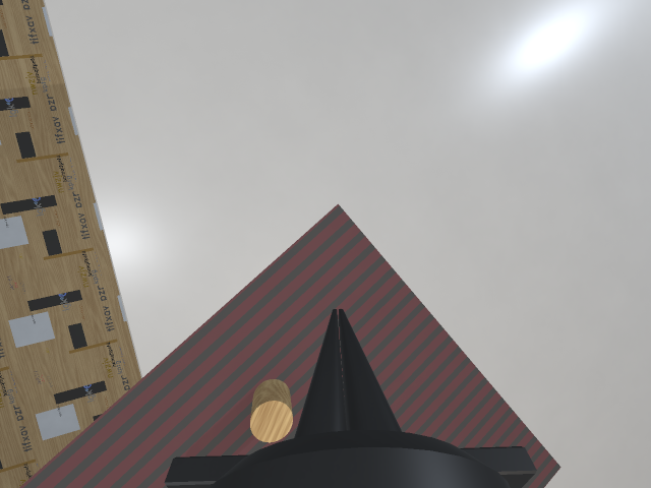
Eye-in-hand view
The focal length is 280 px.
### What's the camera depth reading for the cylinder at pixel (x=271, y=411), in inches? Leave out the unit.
9.0

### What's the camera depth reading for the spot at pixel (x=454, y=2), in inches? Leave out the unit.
11.5

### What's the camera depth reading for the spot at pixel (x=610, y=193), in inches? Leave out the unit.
13.2

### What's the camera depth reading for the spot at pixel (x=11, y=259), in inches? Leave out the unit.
34.7

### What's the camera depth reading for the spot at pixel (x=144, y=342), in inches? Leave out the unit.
9.6

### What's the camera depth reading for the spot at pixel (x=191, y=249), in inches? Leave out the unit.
9.8

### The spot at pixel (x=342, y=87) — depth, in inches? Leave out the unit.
10.7

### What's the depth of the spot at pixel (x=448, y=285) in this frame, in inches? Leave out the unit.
11.7

